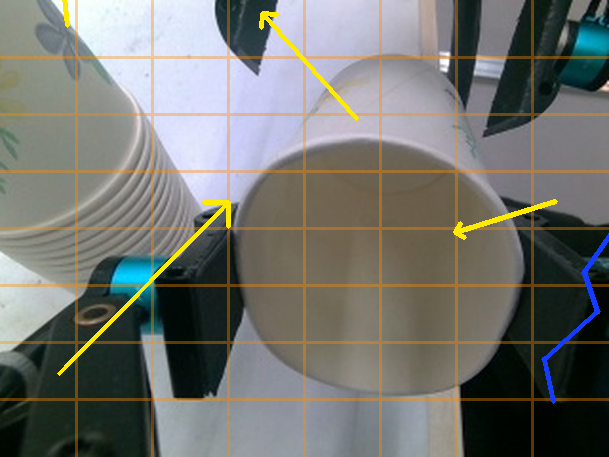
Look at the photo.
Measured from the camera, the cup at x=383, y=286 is 11.2 cm away.
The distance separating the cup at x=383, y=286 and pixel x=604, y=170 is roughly 107.2 cm.
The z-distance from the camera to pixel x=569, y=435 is 28.1 cm.
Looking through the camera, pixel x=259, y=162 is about 25.9 cm away.
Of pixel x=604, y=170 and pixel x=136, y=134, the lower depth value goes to pixel x=136, y=134.
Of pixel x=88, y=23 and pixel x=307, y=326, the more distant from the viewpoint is pixel x=88, y=23.
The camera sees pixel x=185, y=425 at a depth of 19.1 cm.
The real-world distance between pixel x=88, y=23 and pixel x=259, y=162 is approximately 20.6 cm.
